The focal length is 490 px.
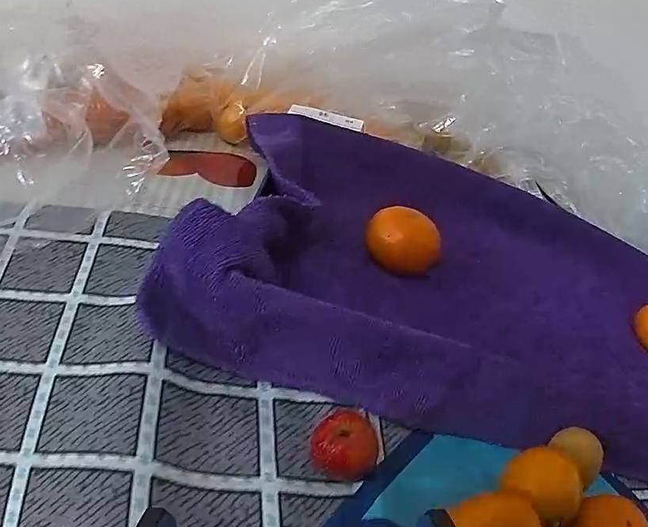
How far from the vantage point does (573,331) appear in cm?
26.8

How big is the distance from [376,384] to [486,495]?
0.187 ft

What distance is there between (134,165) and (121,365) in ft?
0.364

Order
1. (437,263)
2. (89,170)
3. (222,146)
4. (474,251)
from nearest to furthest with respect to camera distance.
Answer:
1. (89,170)
2. (437,263)
3. (474,251)
4. (222,146)

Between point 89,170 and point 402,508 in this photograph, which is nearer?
point 402,508

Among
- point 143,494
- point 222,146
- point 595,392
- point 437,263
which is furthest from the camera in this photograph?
point 222,146

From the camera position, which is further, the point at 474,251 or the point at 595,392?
the point at 474,251

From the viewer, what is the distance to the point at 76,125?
25.3 centimetres

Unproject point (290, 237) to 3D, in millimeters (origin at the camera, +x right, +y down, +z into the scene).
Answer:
(-15, -13, 228)

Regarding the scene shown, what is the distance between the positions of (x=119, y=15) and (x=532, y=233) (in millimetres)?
395

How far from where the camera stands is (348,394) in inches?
6.96

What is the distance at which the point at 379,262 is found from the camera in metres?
0.252

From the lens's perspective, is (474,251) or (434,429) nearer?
(434,429)

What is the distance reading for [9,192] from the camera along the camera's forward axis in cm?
22.1

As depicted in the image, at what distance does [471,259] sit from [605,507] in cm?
17.9

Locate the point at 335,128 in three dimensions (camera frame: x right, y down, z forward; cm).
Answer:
(0.9, -9.5, 33.2)

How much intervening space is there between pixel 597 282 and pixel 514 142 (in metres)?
0.140

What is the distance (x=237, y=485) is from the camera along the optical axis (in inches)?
5.54

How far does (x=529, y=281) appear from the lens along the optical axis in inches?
11.86

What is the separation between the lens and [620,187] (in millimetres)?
425

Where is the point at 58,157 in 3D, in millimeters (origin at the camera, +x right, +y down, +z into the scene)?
(-144, -68, 240)

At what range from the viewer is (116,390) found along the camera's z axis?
153 mm

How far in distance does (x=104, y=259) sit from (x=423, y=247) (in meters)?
0.155
